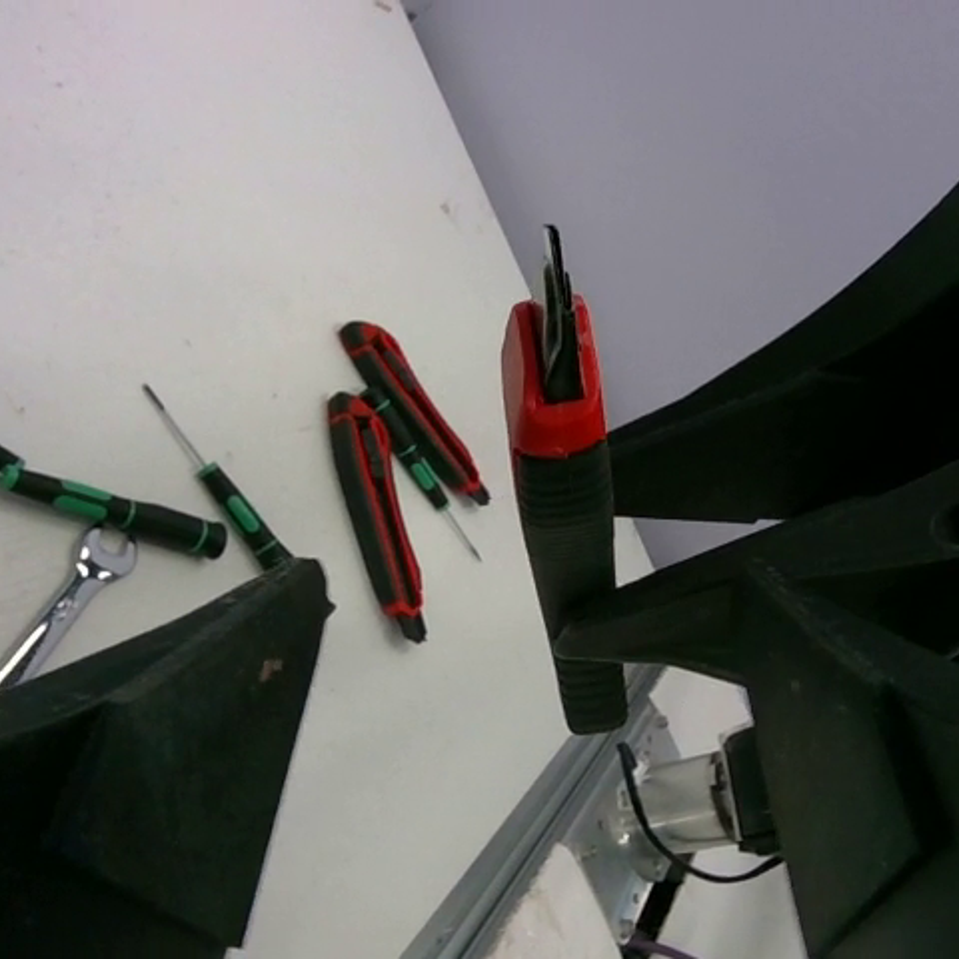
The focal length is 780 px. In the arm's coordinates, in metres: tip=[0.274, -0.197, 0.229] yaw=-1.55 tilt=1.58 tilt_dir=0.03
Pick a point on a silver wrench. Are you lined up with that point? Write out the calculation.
Silver wrench: at (96, 568)
Where the gripper would land if lowered straight down: (526, 575)
Offset right in the picture ≈ 0.008 m (measured parallel to the ground, though from here the point appears left of the landing spot)
Offset up in the picture ≈ 0.099 m
Picture right, in the arm's axes = (cos(yaw), sin(yaw)) = (cos(-1.55), sin(-1.55)) = (0.021, -1.000)
Picture up, in the arm's axes = (-sin(yaw), cos(yaw)) = (1.000, 0.021)
Move = offset right × picture right + offset up × picture up = 0.008 × (0.021, -1.000) + 0.099 × (1.000, 0.021) = (0.099, -0.006) m
Target = tip + move = (0.274, -0.197) + (0.099, -0.006) = (0.373, -0.203) m
Length of the move = √(0.099² + (-0.006)²) = 0.099 m
Lined up (within 0.02 m)? 0.099 ≥ 0.02, so no
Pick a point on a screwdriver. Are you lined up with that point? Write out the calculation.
Screwdriver: at (224, 498)
Where the gripper would land if lowered straight down: (526, 575)
Offset right in the picture ≈ 0.048 m (measured parallel to the ground, though from here the point appears left of the landing spot)
Offset up in the picture ≈ 0.162 m
Picture right, in the arm's axes = (cos(yaw), sin(yaw)) = (cos(-1.55), sin(-1.55)) = (0.021, -1.000)
Picture up, in the arm's axes = (-sin(yaw), cos(yaw)) = (1.000, 0.021)
Move = offset right × picture right + offset up × picture up = 0.048 × (0.021, -1.000) + 0.162 × (1.000, 0.021) = (0.163, -0.045) m
Target = tip + move = (0.274, -0.197) + (0.163, -0.045) = (0.437, -0.242) m
Length of the move = √(0.163² + (-0.045)²) = 0.169 m
Lined up (within 0.02 m)? 0.169 ≥ 0.02, so no
